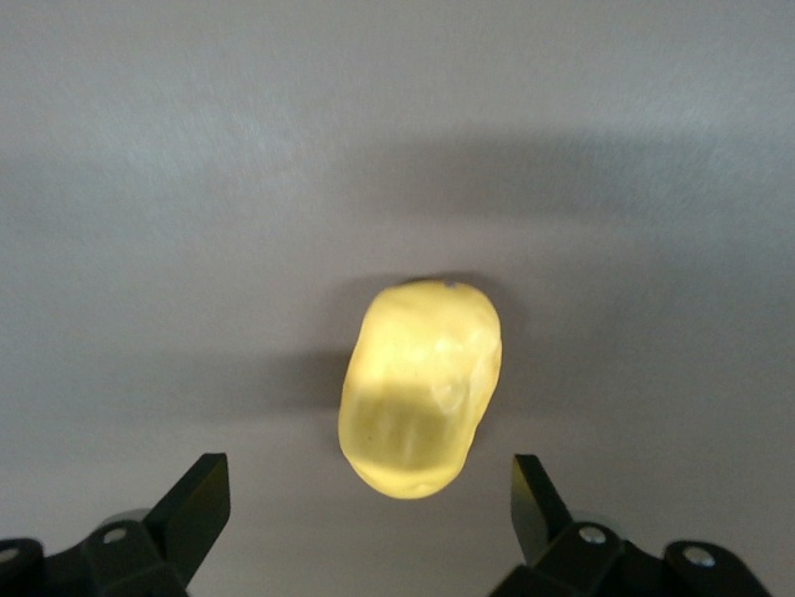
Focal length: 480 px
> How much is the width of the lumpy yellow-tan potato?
Just about 5.5 cm.
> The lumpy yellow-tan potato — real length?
It's 8.7 cm long.
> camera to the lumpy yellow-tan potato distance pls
17.4 cm, roughly.
